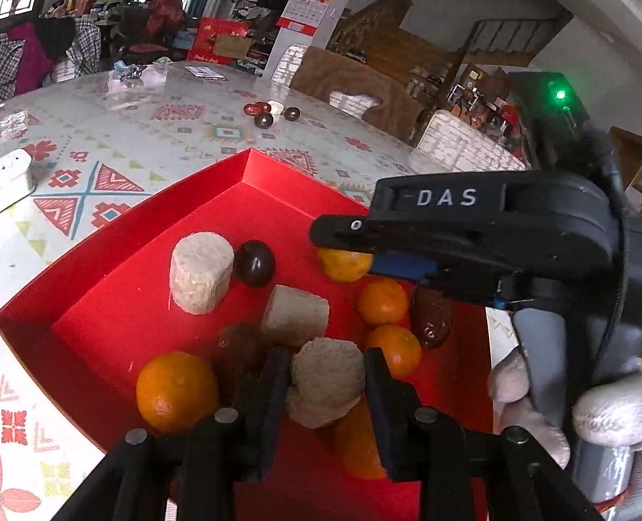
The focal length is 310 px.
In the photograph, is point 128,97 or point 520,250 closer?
point 520,250

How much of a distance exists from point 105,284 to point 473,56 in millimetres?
5001

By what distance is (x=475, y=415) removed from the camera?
144mm

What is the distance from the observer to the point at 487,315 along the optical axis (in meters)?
0.269

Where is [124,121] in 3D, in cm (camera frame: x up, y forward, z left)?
(17.2, 28.6, 23.7)

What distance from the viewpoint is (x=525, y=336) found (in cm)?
9.5

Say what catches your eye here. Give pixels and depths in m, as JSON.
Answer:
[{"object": "crumbly puffed-rice roll", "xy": [327, 389], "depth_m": 0.107}]

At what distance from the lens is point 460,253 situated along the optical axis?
96 millimetres

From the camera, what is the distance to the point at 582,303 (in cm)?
7.7

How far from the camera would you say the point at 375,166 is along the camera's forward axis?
0.446 meters

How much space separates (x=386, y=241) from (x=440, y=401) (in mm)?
119

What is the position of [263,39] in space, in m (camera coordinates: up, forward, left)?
(1.944, 2.132, 0.512)

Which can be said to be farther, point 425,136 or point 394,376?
point 425,136

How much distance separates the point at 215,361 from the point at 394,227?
0.103m

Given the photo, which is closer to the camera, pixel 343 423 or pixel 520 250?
pixel 520 250

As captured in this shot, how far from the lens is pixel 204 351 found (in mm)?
138

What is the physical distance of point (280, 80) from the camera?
0.841 metres

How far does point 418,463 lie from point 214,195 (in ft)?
0.737
